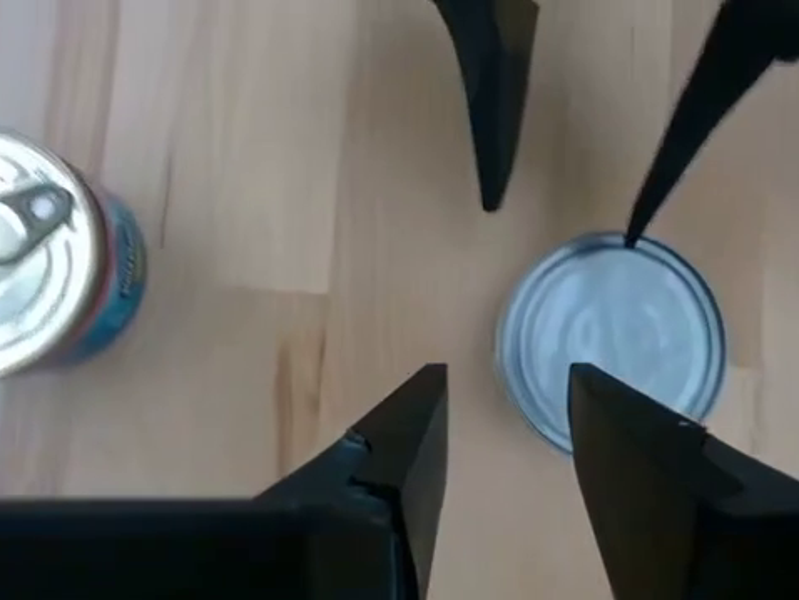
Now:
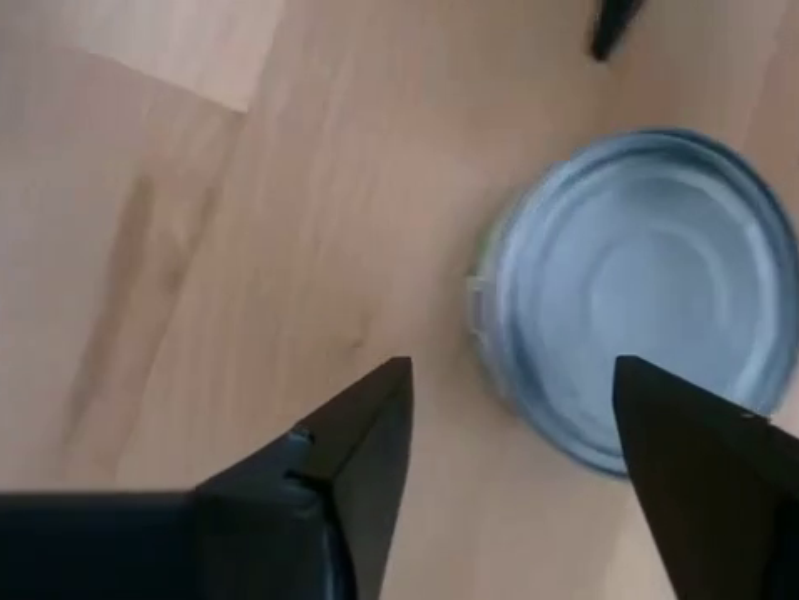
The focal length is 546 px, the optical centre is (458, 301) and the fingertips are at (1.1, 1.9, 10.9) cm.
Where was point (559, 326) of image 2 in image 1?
[557, 374]
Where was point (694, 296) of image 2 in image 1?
[640, 334]
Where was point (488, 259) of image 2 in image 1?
[501, 341]
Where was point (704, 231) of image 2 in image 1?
[636, 288]
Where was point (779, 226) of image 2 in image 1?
[692, 268]
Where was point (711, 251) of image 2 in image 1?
[644, 300]
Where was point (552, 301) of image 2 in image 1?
[544, 357]
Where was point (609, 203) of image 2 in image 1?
[567, 284]
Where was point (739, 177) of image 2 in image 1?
[651, 244]
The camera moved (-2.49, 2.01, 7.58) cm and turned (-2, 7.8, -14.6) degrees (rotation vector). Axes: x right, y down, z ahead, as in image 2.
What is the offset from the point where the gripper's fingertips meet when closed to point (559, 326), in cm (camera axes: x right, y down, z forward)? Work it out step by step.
Same point in image 1: (557, 374)
Lens distortion: small
With the camera's turn undone = (557, 374) rotated by (2, -7.8, 14.6) degrees = (463, 367)
Shift in x = 463 − 559 = -96 px
Pixels from centre = 463 − 458 = 5 px
Depth = (focal length × move right − pixels from centre × move ahead) ÷ shift = (546 × (-2.49) − 5 × 7.58) ÷ (-96) = (-1359.54 − 37.9) ÷ (-96) = -1397.44 ÷ (-96) = 14.6 cm
Right of the camera = (x − centre x) × depth ÷ focal length = (559 − 458) × 14.6 ÷ 546 = 2.7 cm
Down from the camera = (y − centre y) × depth ÷ focal length = (326 − 301) × 14.6 ÷ 546 = 0.7 cm
From the fingertips = (right, down, depth) − fingertips = (2.7, 0.7, 14.6) − (1.1, 1.9, 10.9) = (1.6, -1.2, 3.7) cm
Would the fingertips close on that exact spot? no
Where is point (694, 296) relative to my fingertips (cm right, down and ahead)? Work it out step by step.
Same point in image 1: (640, 334)
Lens distortion: small
With the camera's turn undone = (640, 334) rotated by (2, -7.8, 14.6) degrees = (550, 348)
Shift in x = 550 − 694 = -144 px
Pixels from centre = 550 − 458 = 92 px
Depth = (focal length × move right − pixels from centre × move ahead) ÷ shift = (546 × (-2.49) − 92 × 7.58) ÷ (-144) = (-1359.54 − 697.36) ÷ (-144) = -2056.9 ÷ (-144) = 14.3 cm
Right of the camera = (x − centre x) × depth ÷ focal length = (694 − 458) × 14.3 ÷ 546 = 6.2 cm
Down from the camera = (y − centre y) × depth ÷ focal length = (296 − 301) × 14.3 ÷ 546 = -0.1 cm
From the fingertips = (right, down, depth) − fingertips = (6.2, -0.1, 14.3) − (1.1, 1.9, 10.9) = (5.1, -2.0, 3.4) cm
Would the fingertips close on that exact spot? no
